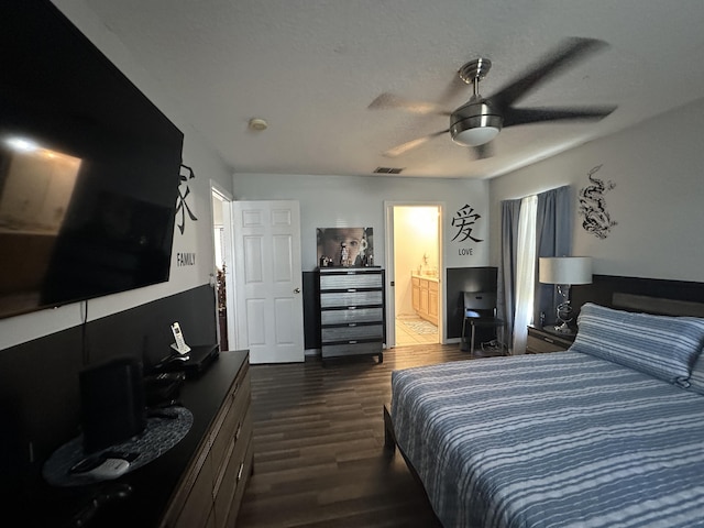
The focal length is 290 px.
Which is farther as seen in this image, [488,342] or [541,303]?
[488,342]

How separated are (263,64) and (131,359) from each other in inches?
61.1

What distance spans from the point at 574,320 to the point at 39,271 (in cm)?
401

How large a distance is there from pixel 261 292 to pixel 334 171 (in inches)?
72.4

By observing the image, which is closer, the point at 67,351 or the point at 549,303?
the point at 67,351

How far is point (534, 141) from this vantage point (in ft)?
9.31

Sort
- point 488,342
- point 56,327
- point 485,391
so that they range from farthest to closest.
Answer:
point 488,342
point 485,391
point 56,327

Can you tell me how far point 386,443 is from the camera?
6.94 feet

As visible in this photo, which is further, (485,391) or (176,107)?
(176,107)

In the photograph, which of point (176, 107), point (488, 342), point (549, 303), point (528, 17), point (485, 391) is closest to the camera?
point (528, 17)

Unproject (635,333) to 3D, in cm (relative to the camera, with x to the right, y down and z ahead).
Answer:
(194, 48, 200)

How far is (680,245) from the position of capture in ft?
7.23

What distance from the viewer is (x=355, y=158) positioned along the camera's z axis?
327 cm

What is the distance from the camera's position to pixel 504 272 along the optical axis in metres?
4.04

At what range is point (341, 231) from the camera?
413 centimetres

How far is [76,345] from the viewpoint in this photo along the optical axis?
1117 millimetres

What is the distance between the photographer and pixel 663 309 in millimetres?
2246

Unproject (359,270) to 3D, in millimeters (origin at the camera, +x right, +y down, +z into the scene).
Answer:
(93, 78, 3768)

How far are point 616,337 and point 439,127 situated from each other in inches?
81.4

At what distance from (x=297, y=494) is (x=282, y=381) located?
1607 millimetres

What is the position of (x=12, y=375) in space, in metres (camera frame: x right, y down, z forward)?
(-1.01, 0.33, 0.87)

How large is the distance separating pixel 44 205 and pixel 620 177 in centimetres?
378

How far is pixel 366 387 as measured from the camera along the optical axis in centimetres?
310
